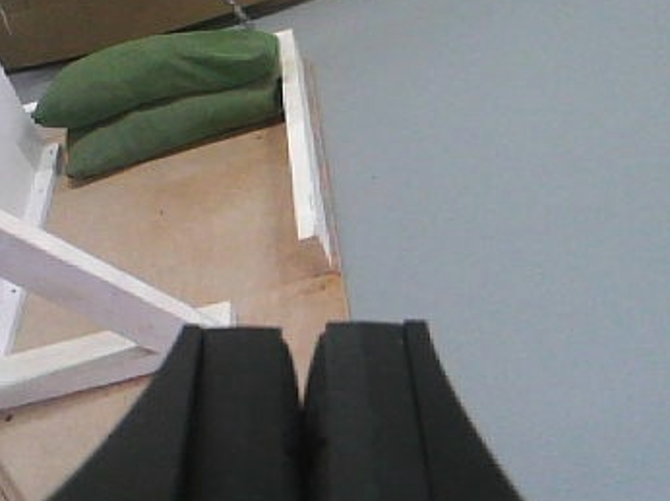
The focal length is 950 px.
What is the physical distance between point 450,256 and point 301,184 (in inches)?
10.31

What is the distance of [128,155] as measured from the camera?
179.7 centimetres

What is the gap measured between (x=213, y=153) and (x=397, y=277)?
0.525 meters

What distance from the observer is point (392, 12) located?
2.044 m

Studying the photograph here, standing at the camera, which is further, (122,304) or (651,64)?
(651,64)

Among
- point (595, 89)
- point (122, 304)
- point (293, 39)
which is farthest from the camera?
point (293, 39)

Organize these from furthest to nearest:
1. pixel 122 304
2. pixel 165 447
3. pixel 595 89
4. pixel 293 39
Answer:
pixel 293 39 → pixel 595 89 → pixel 122 304 → pixel 165 447

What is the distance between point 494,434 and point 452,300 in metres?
0.239

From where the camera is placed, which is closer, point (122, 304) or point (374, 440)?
point (374, 440)

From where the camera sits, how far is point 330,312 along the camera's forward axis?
1363mm

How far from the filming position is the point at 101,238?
5.496 ft

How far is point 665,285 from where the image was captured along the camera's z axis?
4.239ft

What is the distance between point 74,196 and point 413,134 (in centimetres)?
65.2

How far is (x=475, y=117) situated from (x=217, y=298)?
1.858 feet

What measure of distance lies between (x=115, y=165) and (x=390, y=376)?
69.16 inches

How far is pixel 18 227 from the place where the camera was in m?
1.224

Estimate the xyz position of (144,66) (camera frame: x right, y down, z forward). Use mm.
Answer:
(-353, -340, 1735)

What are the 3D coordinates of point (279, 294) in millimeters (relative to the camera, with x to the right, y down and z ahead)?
(-83, 66, 1451)

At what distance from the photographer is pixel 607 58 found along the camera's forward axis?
169.9 centimetres

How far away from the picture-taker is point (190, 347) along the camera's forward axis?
4.99 inches

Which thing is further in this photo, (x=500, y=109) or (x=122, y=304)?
(x=500, y=109)

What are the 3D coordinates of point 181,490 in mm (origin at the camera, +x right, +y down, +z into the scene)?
(-15, 23, 96)

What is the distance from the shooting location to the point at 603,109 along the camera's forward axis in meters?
1.598
